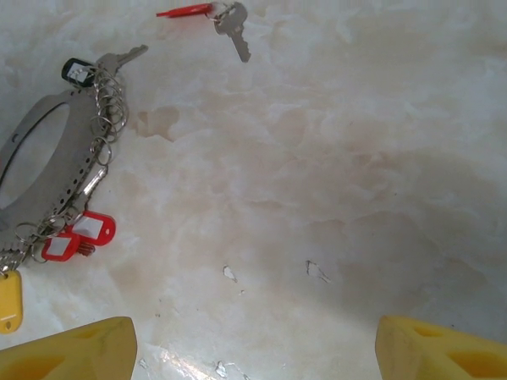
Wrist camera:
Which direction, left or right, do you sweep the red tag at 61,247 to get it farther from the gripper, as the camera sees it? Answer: Left
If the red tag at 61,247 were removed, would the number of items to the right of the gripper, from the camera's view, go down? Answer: No
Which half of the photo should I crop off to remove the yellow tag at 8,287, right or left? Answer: Left
